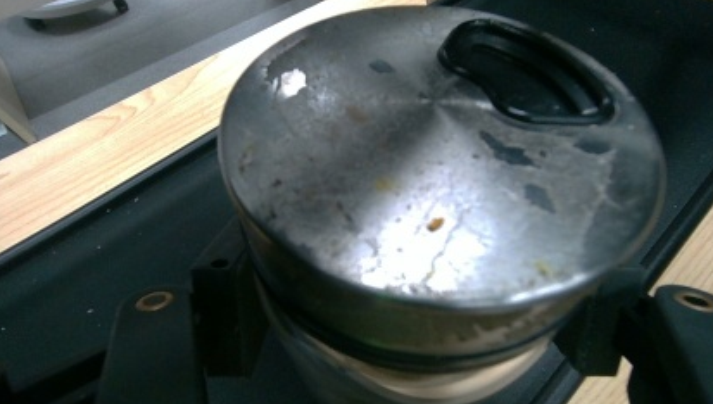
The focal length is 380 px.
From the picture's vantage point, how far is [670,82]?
228mm

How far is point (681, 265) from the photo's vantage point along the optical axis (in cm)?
15.7

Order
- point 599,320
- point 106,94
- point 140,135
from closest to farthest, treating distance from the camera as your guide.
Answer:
point 599,320, point 140,135, point 106,94

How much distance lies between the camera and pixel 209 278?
0.238 ft

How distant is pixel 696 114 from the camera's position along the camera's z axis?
208 mm

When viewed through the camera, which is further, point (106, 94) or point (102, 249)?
point (106, 94)

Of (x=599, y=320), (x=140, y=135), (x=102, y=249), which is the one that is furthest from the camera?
(x=140, y=135)

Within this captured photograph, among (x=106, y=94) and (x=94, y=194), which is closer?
(x=94, y=194)

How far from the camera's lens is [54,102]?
1.249 meters

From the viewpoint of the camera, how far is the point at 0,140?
1.068m

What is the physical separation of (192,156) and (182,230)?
0.050 metres

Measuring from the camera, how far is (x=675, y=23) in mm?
264

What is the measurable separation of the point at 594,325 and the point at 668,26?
29.5cm

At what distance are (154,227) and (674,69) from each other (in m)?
0.319

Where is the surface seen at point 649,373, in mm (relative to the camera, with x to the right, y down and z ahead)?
(51, 30, 65)

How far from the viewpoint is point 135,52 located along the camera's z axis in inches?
55.62

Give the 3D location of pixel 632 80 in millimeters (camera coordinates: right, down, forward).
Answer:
(173, -76, 232)

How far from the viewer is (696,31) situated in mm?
255

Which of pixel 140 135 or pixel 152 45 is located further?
pixel 152 45

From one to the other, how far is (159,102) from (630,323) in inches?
10.84

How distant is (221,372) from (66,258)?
15.2 cm

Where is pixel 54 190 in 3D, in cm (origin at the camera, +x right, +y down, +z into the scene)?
(-17.1, -0.6, 21.1)

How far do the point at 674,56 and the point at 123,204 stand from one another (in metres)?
0.346
